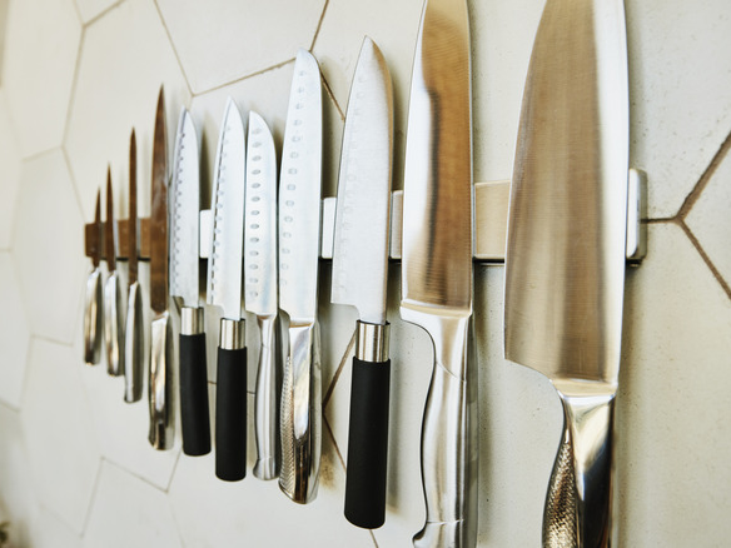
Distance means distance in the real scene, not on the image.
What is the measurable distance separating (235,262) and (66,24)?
0.70 m

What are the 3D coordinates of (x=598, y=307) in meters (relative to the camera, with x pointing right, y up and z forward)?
(0.13, -0.02, 0.27)

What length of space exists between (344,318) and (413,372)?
0.28 feet

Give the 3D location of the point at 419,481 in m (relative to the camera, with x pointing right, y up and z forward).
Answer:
(0.05, -0.18, 0.39)

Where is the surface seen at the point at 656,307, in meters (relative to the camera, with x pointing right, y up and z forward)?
(0.18, -0.02, 0.29)

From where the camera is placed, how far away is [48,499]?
876mm

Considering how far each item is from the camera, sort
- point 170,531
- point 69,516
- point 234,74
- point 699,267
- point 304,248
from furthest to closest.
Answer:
point 69,516
point 170,531
point 234,74
point 304,248
point 699,267

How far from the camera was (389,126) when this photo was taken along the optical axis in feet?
1.16

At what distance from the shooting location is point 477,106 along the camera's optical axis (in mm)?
347

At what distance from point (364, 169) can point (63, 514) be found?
930 millimetres

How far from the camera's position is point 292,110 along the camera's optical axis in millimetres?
407

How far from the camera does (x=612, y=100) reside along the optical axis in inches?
10.5

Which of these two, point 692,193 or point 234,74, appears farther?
point 234,74

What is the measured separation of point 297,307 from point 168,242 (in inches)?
9.2

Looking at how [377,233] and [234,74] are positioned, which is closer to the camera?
[377,233]

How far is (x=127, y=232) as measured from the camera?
640 mm

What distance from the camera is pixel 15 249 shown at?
3.13ft

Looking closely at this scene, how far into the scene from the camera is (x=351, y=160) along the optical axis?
366mm

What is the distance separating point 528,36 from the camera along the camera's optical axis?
12.8 inches

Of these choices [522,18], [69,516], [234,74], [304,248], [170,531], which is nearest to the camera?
[522,18]

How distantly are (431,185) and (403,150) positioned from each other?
0.06m

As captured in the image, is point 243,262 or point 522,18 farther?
point 243,262
